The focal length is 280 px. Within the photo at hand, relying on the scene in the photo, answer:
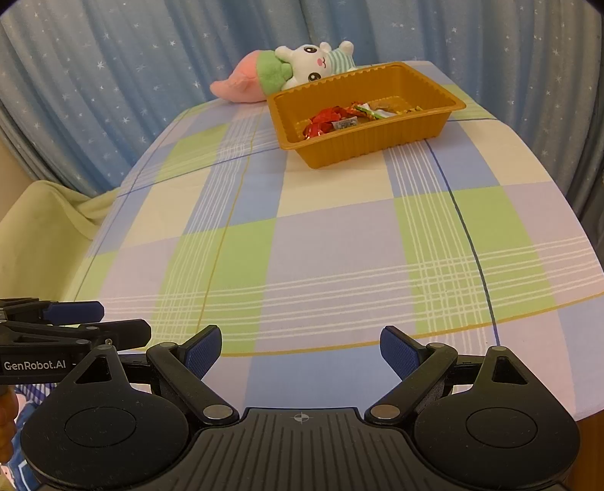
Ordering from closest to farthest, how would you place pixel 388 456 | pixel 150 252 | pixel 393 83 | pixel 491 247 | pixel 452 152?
pixel 388 456, pixel 491 247, pixel 452 152, pixel 150 252, pixel 393 83

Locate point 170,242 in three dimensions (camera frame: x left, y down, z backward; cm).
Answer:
(19.4, -0.7, -39.5)

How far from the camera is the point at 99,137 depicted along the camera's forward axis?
0.97 metres

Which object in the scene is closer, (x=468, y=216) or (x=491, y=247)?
(x=491, y=247)

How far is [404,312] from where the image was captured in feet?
0.78

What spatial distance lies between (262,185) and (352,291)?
0.23 metres

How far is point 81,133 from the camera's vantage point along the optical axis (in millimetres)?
918

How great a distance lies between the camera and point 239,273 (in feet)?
1.05

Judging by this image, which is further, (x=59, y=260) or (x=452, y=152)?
(x=59, y=260)

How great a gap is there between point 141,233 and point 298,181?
28.1 centimetres

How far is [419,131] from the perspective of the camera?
0.37 m

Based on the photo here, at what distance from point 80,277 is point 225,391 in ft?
1.31

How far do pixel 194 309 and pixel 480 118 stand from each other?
0.54 metres

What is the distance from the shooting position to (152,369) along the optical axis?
75 mm

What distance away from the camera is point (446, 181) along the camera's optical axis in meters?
0.33

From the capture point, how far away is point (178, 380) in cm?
6.7

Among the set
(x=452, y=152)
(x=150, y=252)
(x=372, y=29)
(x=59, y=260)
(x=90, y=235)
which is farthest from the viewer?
(x=90, y=235)

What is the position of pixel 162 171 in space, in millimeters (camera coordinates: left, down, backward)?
(304, -165, -560)

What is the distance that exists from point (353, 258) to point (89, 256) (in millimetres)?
496

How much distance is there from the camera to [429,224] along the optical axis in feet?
0.96

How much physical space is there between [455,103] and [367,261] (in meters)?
0.28

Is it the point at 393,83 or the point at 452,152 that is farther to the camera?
the point at 393,83

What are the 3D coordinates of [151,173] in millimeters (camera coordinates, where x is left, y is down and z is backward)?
(340, -168, -575)
